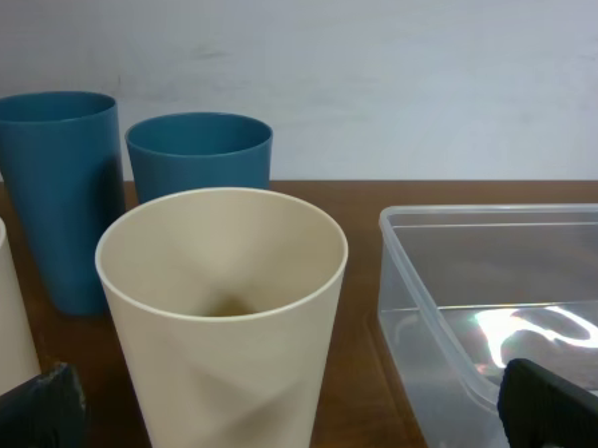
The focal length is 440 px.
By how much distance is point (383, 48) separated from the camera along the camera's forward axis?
581 millimetres

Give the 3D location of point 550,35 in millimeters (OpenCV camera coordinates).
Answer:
(347, -260, 599)

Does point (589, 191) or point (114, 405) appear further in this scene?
point (589, 191)

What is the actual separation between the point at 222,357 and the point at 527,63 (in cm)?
64.7

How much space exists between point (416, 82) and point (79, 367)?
0.53m

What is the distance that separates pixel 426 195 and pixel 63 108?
46.5 centimetres

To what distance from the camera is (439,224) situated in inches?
13.65

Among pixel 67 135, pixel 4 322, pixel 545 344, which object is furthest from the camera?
pixel 545 344

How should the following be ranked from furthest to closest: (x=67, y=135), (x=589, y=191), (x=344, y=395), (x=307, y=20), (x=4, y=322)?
1. (x=589, y=191)
2. (x=307, y=20)
3. (x=344, y=395)
4. (x=67, y=135)
5. (x=4, y=322)

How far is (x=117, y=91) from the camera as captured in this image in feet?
1.86

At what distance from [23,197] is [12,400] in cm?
28.2

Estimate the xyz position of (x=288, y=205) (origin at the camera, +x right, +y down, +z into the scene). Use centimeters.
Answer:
(-0.5, -0.8, 19.3)

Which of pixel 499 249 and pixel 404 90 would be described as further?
pixel 404 90

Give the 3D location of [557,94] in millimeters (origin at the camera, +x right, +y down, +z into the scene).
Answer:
(381, -191, 640)

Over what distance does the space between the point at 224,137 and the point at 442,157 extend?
447 millimetres

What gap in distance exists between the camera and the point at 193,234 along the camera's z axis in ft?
0.65

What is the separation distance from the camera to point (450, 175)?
26.89 inches

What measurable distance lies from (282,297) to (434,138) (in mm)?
512

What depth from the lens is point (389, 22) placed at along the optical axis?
0.57m

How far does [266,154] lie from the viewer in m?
0.27

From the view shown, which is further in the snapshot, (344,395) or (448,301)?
(448,301)

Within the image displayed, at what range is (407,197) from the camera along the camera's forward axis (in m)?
0.61

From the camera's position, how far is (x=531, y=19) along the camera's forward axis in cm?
58.6
